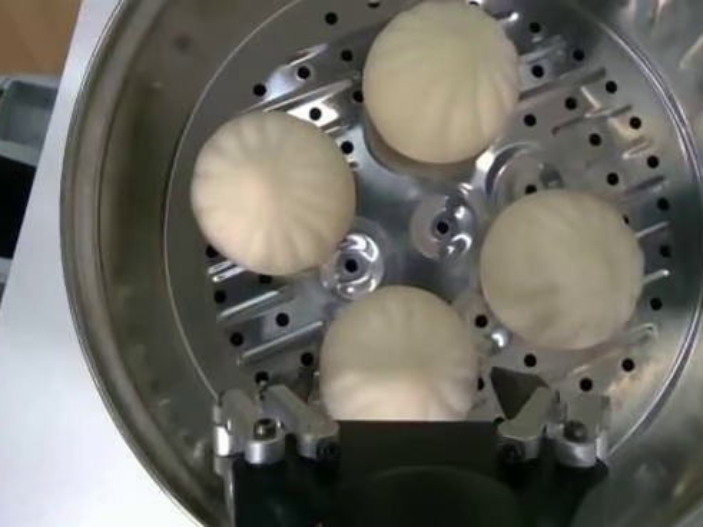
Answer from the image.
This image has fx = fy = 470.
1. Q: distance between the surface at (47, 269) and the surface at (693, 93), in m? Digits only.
0.462
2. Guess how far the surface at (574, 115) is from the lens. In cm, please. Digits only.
23.6
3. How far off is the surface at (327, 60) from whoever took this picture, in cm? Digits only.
24.9
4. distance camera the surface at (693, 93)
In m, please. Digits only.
0.211
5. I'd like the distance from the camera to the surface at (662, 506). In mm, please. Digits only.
170
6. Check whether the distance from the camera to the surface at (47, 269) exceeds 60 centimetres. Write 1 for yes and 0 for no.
0
